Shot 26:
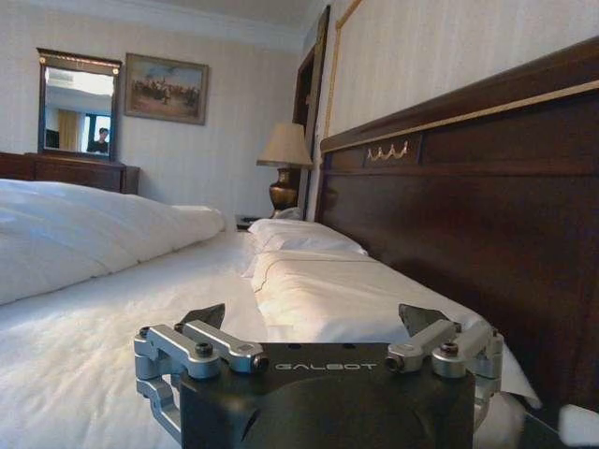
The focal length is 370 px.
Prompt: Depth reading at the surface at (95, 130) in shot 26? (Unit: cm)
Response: 365

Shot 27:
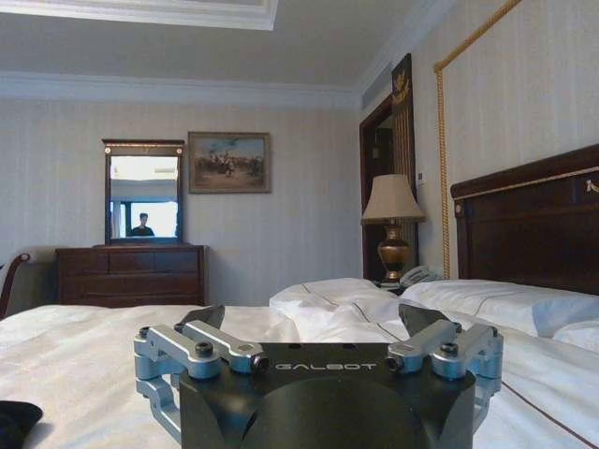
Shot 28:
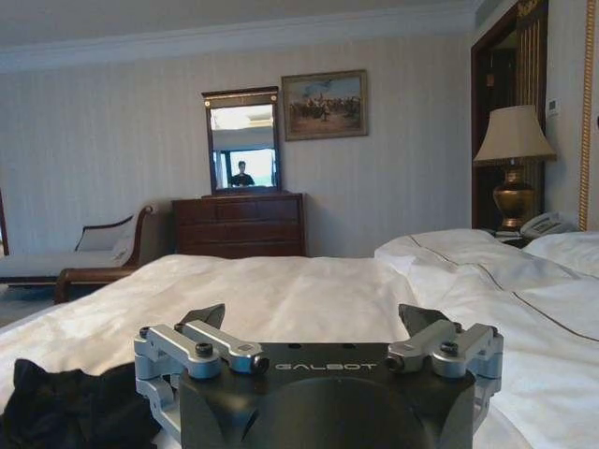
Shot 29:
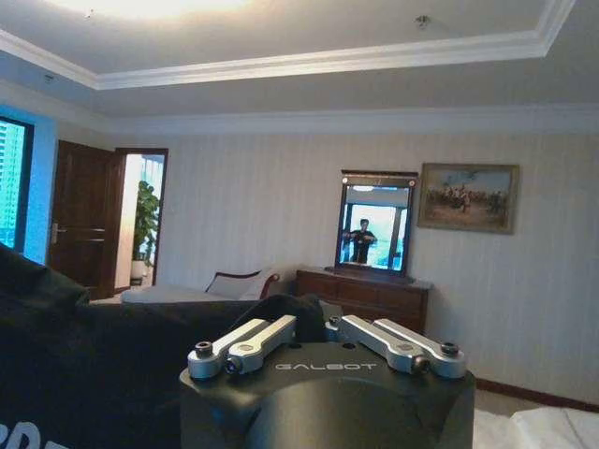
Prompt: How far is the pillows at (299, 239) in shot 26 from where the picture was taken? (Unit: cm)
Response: 149

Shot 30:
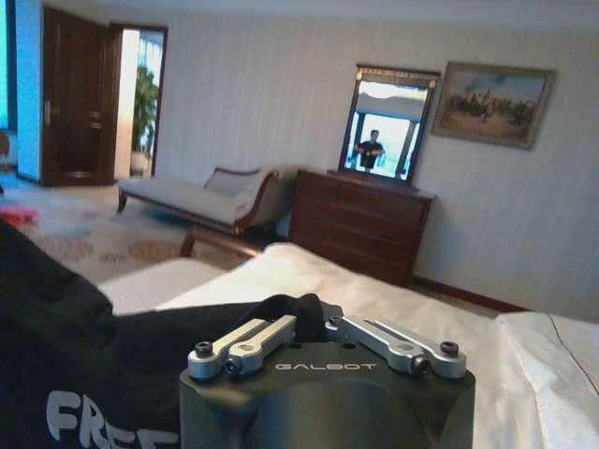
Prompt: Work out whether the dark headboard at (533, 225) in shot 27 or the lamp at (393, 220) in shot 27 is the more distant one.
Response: lamp

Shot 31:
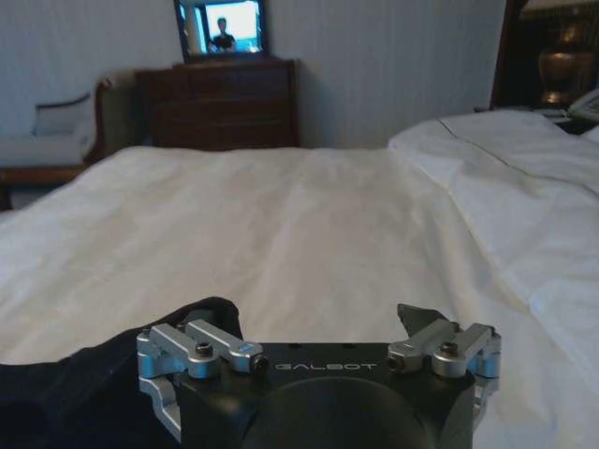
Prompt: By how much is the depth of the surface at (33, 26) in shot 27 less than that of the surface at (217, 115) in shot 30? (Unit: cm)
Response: 143

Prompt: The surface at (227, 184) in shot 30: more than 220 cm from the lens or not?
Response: yes

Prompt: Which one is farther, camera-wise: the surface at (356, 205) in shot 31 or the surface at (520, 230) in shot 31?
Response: surface at (356, 205) in shot 31

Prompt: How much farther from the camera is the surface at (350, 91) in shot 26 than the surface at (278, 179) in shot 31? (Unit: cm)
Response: 110

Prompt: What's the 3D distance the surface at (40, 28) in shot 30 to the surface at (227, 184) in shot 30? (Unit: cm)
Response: 258

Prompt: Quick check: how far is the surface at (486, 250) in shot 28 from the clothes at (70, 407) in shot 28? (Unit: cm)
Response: 109

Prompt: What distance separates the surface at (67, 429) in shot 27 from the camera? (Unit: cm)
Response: 53

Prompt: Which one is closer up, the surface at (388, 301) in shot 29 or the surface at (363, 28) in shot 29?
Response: surface at (363, 28) in shot 29

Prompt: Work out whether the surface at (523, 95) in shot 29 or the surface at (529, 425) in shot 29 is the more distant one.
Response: surface at (523, 95) in shot 29

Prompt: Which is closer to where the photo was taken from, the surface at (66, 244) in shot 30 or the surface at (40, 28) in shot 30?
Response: surface at (66, 244) in shot 30

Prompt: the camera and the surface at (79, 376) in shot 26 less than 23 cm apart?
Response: no

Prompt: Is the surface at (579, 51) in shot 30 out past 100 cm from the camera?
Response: yes

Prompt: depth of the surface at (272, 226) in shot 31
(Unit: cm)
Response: 71

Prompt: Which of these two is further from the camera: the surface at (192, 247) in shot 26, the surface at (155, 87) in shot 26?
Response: surface at (155, 87) in shot 26

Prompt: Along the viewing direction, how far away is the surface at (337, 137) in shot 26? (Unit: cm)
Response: 203

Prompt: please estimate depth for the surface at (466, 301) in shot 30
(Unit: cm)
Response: 328

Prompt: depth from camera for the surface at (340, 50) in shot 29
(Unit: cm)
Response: 273

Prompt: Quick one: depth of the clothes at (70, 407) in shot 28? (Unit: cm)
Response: 47

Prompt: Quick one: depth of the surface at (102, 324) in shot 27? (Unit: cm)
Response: 116

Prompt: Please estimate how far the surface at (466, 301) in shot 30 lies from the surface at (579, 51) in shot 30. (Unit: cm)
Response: 213

